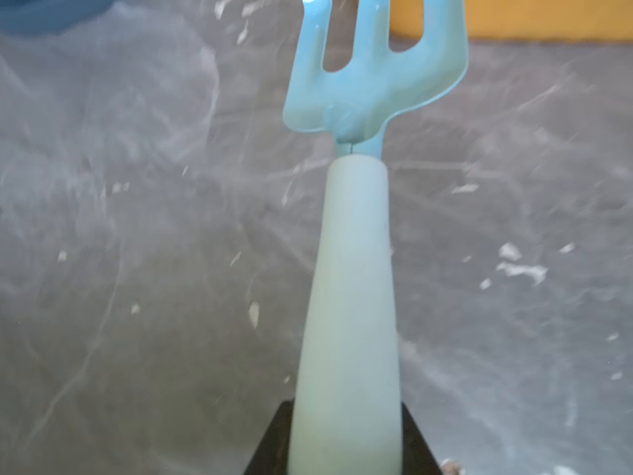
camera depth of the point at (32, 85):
213 millimeters.
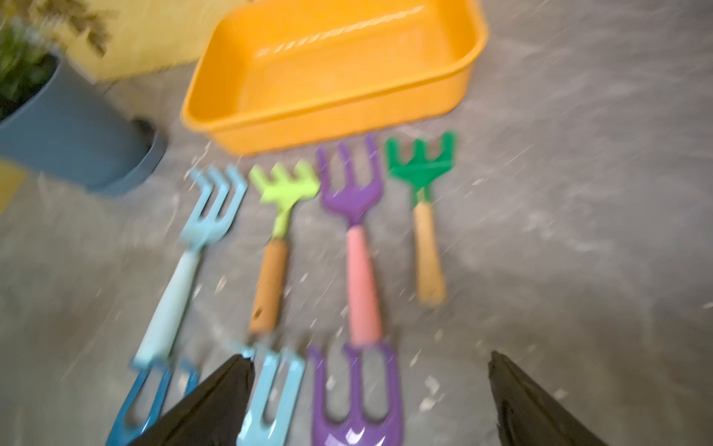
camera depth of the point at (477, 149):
277 millimeters.
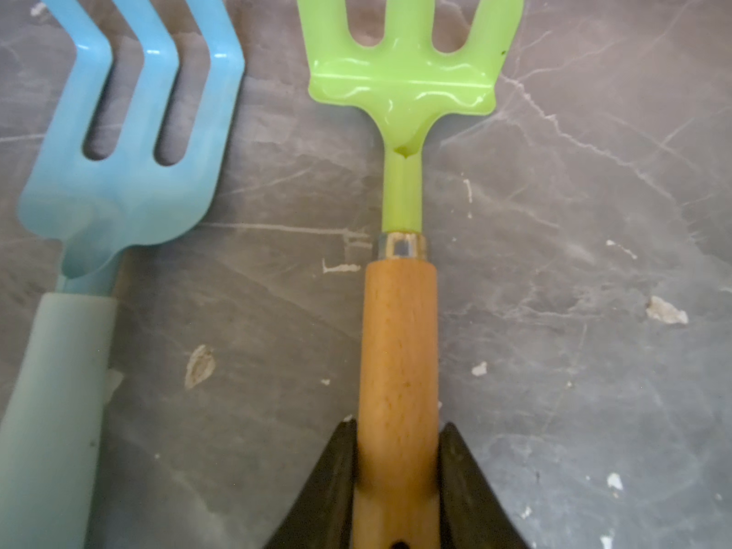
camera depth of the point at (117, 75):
128 millimeters.
